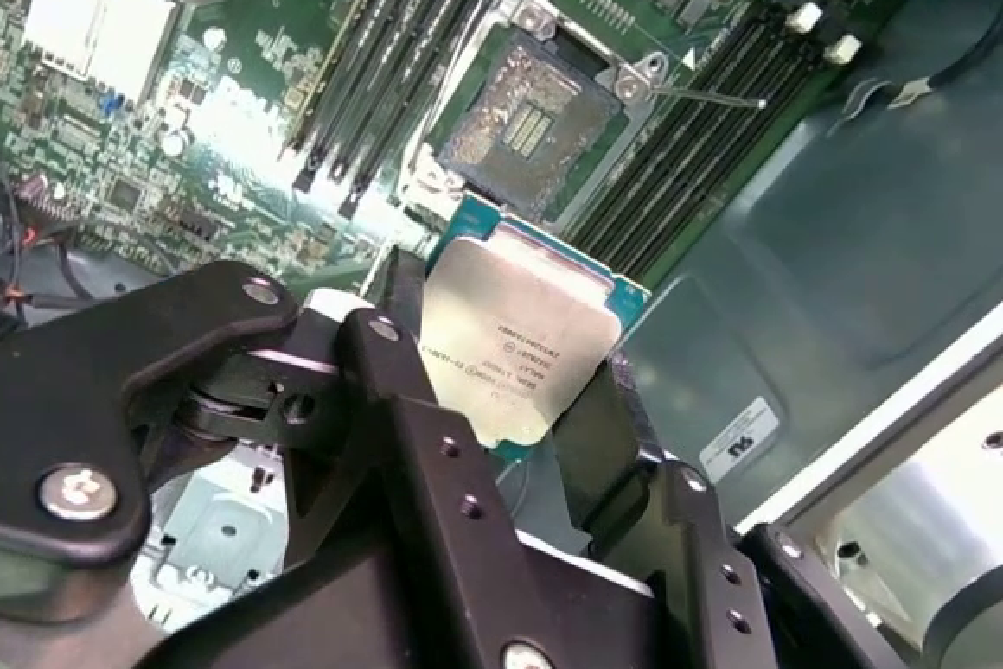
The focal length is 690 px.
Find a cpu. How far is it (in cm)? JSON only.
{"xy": [523, 341], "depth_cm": 14.5}
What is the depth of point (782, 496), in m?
0.186
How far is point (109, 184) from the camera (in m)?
0.290
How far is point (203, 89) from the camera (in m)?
0.269
